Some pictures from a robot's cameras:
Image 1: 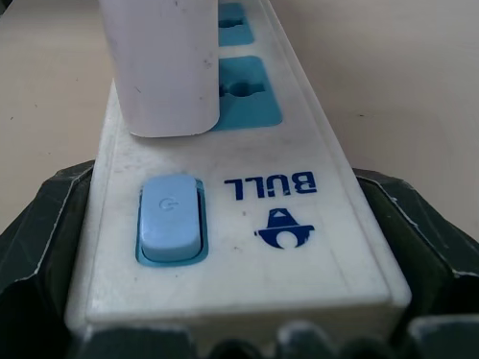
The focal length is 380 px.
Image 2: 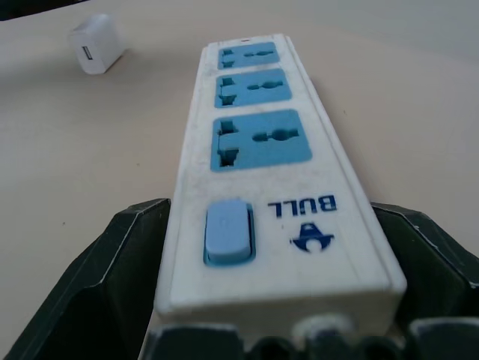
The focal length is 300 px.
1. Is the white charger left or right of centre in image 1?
Left
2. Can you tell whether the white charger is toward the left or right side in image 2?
Left
